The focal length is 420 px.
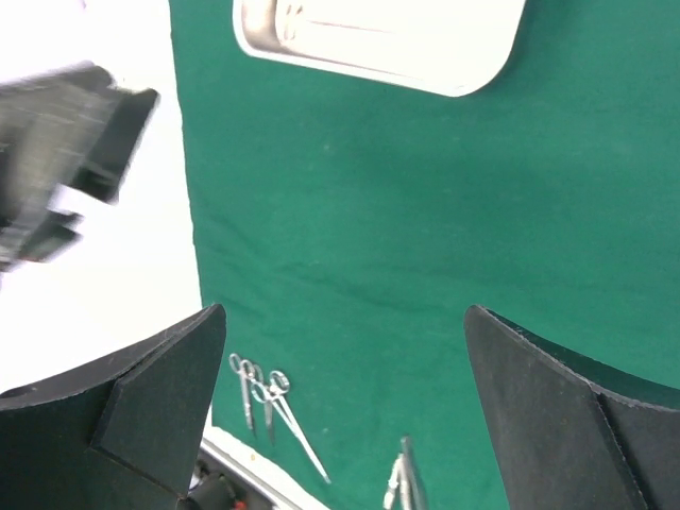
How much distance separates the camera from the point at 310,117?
389 millimetres

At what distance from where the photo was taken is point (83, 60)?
609 millimetres

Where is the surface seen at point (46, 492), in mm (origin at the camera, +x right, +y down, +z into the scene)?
(-47, 36, 65)

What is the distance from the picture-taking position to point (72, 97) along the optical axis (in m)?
0.16

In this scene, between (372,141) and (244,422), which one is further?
(244,422)

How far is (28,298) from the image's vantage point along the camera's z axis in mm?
641

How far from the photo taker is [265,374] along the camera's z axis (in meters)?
0.54

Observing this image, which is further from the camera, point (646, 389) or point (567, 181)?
point (567, 181)

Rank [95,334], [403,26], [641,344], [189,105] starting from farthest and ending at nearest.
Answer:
1. [95,334]
2. [189,105]
3. [403,26]
4. [641,344]

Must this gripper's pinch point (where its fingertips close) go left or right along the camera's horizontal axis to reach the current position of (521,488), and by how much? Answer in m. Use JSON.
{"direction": "right", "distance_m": 0.044}

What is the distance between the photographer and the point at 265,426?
57.4 centimetres

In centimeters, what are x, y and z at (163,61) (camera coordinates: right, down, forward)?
(-22.3, -24.1, 49.9)

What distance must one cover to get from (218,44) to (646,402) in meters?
0.48

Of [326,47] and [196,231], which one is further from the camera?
[196,231]

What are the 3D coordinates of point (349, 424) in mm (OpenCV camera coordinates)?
(1, 183, 469)

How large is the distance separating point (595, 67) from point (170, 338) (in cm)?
27.9

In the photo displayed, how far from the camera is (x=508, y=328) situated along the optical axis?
0.369ft

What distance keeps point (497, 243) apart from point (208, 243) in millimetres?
368

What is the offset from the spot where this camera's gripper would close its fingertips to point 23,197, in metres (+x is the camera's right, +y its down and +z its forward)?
(-0.124, -0.043, 0.010)

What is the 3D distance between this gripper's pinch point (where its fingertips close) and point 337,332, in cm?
29.7

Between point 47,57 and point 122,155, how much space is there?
1.645 ft

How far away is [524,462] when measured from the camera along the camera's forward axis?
0.326 feet

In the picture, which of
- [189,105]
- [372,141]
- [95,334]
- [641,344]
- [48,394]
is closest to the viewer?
[48,394]

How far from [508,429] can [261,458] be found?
57.9cm

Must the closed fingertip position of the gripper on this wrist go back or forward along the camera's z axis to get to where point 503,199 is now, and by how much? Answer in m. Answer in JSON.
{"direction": "forward", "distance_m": 0.155}

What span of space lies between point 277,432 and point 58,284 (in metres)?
0.44

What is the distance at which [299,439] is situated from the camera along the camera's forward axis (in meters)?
0.53
